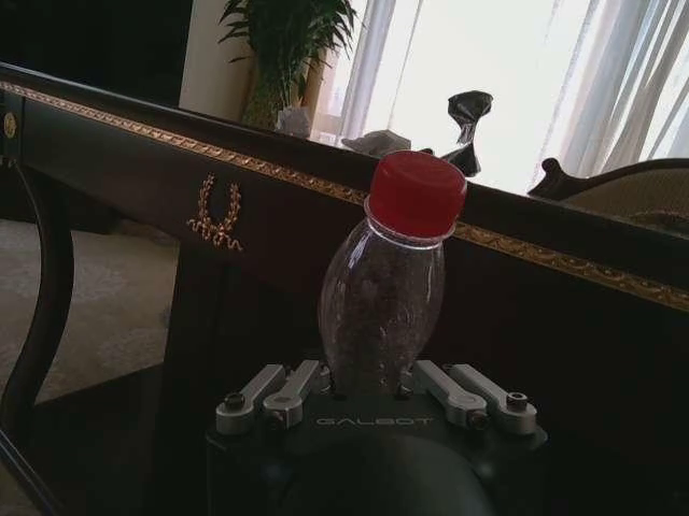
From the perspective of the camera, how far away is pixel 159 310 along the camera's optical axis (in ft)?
5.760

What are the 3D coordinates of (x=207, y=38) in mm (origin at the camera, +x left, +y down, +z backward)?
(876, -1482, -2764)

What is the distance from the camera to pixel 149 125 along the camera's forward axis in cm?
51.7

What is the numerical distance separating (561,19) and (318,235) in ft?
8.219

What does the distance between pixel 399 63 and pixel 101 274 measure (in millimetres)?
2126

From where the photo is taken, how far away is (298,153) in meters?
0.395

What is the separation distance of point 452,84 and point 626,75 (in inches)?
34.46

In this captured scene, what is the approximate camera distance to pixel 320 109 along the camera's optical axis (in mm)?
3026

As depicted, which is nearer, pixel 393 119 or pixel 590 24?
pixel 590 24

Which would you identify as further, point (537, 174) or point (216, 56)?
point (216, 56)

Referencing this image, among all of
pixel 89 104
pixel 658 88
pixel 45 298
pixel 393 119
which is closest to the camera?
pixel 89 104

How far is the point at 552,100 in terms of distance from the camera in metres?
2.262

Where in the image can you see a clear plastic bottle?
(387, 302)

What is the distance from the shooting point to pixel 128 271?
6.739 feet

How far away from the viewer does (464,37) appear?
8.080ft

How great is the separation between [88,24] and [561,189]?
97.47 inches

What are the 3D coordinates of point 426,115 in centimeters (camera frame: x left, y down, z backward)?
(-54.4, -91.4, -262.5)

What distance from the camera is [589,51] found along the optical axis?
7.063 ft
